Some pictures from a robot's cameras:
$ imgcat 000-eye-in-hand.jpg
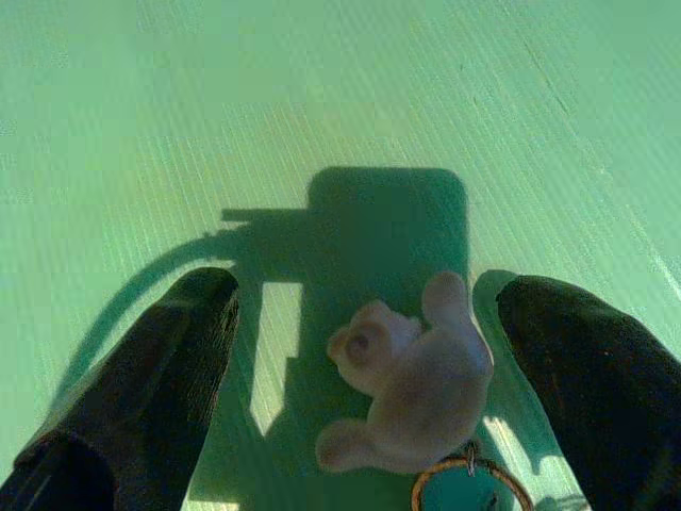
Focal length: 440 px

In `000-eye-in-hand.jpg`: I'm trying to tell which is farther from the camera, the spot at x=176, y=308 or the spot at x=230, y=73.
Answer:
spot at x=230, y=73
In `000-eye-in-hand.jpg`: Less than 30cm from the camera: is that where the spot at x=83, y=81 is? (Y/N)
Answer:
Y.
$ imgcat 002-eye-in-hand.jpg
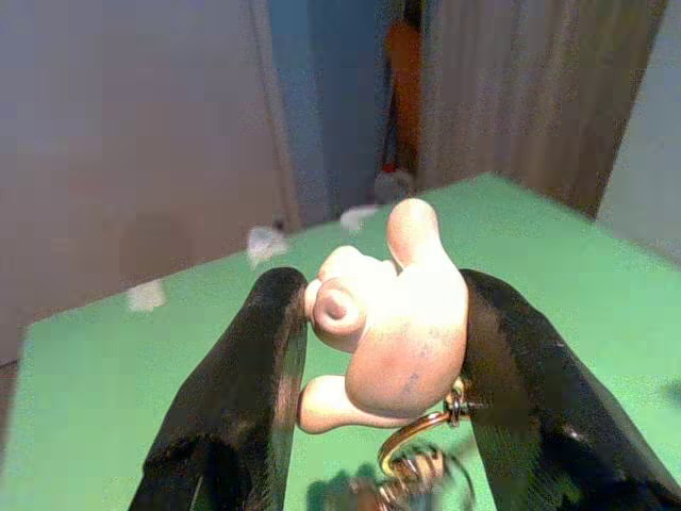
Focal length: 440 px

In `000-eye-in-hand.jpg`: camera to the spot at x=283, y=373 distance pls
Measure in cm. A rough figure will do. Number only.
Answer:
11
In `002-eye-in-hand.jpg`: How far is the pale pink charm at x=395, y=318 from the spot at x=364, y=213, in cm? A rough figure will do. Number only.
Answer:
48
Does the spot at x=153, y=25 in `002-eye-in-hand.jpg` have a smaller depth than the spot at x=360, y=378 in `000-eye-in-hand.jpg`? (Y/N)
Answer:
N.
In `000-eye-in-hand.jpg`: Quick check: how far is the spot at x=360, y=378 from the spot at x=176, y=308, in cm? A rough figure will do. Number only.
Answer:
5
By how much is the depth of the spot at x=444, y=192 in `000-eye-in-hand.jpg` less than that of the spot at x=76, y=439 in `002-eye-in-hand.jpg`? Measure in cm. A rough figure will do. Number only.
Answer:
20
